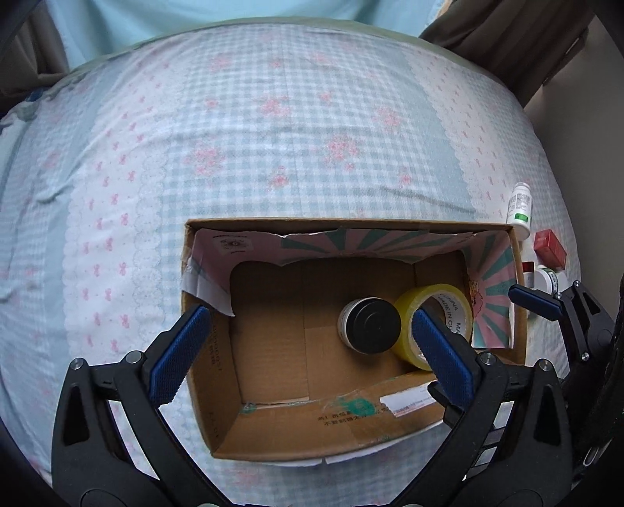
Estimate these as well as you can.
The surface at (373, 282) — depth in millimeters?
Maybe 246 millimeters.
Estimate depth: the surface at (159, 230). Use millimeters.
Its depth is about 226 millimeters.
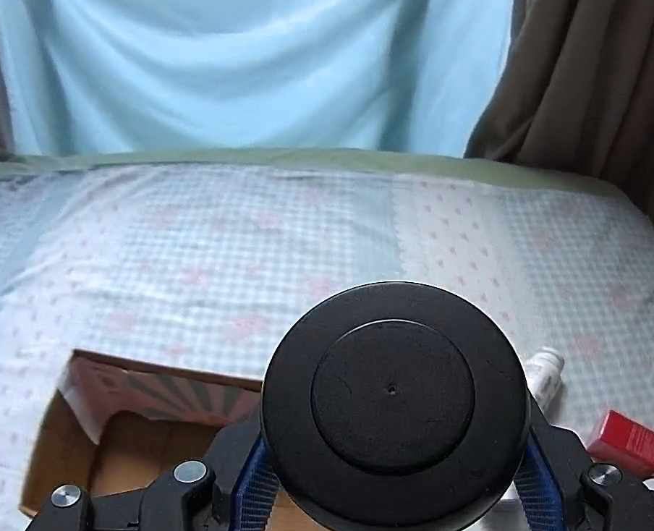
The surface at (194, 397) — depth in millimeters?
Maybe 389 millimeters.
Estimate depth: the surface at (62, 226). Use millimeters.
Its depth is about 662 millimeters.
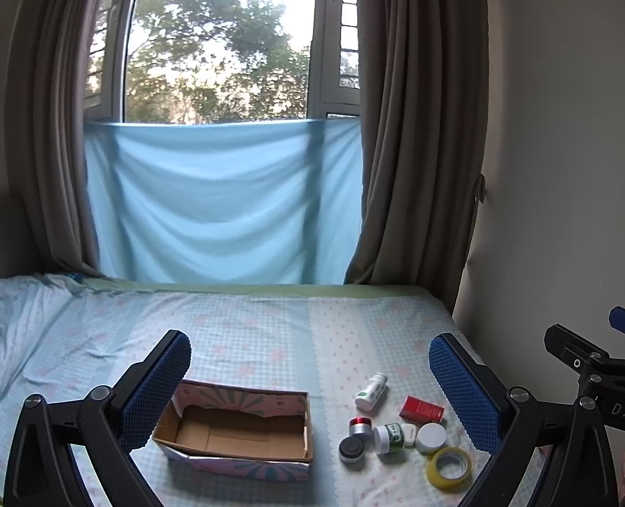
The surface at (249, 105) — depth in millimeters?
Maybe 1008 millimeters.
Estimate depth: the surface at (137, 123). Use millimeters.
Its depth is about 964 millimeters.
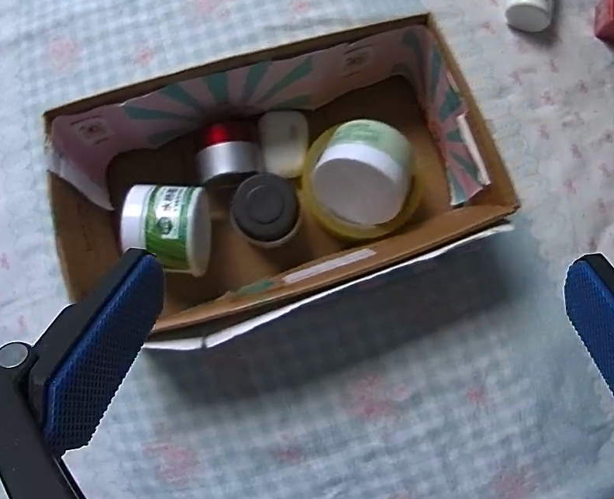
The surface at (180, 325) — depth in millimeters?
Maybe 293 millimeters.
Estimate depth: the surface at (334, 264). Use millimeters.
Its depth is about 325 millimeters.
